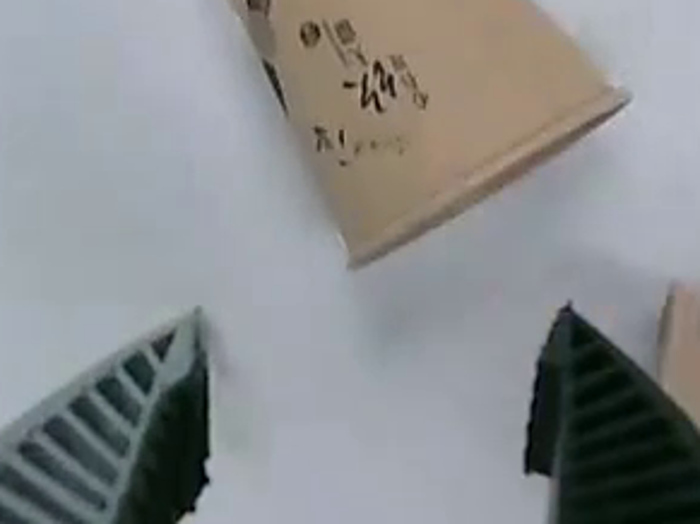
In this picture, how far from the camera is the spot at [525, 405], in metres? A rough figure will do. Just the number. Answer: 0.30
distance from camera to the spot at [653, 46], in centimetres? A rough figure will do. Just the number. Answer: 25
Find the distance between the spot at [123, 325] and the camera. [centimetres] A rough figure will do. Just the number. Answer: 34
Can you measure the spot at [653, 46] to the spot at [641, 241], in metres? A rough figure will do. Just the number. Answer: 0.05
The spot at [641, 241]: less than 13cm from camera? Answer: No.
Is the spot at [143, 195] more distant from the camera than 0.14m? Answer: Yes.
